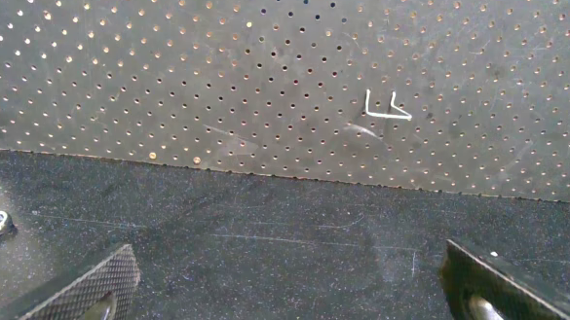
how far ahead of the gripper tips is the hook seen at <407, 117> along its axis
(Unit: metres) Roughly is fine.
around 0.23 metres
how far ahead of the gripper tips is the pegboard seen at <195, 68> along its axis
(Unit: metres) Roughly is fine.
around 0.25 metres
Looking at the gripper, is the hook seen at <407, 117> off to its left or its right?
right
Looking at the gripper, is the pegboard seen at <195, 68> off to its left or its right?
left
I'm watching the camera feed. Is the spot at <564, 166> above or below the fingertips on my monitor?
above
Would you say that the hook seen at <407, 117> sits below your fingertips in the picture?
no
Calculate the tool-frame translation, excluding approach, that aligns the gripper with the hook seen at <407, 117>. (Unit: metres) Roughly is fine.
right by 0.11 metres; down by 0.04 metres
